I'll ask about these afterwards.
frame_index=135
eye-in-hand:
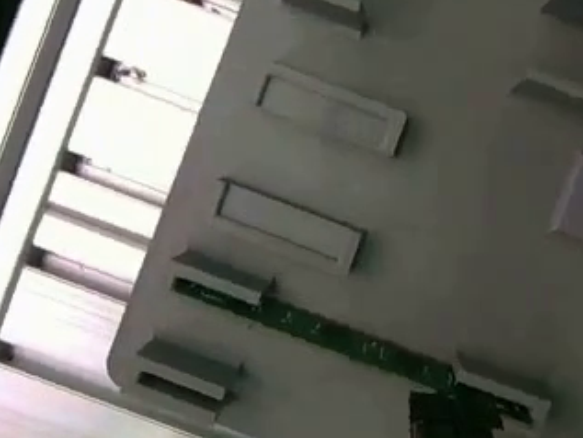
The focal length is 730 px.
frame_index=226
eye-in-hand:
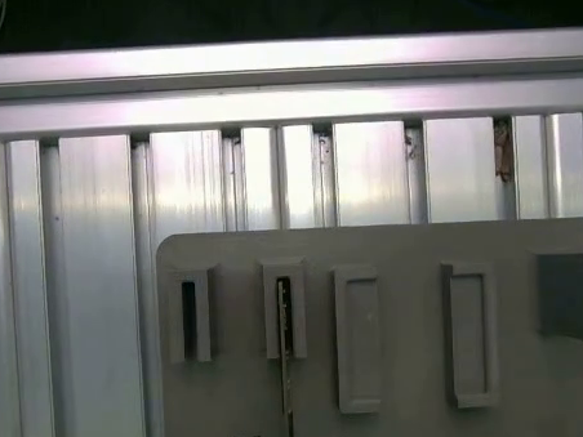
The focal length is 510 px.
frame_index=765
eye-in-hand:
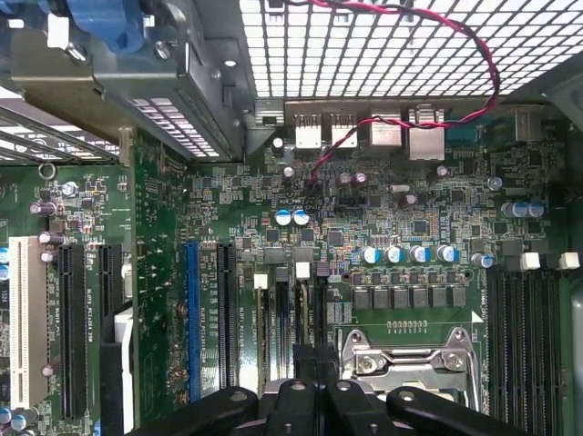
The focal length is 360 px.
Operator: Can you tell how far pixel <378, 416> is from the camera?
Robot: 9.5 cm
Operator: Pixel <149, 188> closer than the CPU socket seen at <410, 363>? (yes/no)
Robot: yes
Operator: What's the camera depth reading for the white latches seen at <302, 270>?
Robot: 17.4 cm
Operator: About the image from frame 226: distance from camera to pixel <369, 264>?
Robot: 21.5 cm
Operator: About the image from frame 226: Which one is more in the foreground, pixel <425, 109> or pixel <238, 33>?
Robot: pixel <425, 109>
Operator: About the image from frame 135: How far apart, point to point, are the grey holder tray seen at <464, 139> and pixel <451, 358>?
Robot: 8.4 cm
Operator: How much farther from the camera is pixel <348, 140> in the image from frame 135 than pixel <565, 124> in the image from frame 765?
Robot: 7.9 cm
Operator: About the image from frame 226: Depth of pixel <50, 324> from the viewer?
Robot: 21.5 cm
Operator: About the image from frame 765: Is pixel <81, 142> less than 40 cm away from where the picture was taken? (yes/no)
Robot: yes
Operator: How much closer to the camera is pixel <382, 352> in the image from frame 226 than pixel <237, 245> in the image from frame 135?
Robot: 7.3 cm
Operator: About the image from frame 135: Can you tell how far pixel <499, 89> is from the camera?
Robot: 26.8 cm
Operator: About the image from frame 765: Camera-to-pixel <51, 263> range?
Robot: 18.8 cm
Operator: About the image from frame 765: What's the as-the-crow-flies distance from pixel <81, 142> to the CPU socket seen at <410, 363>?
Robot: 19.0 cm
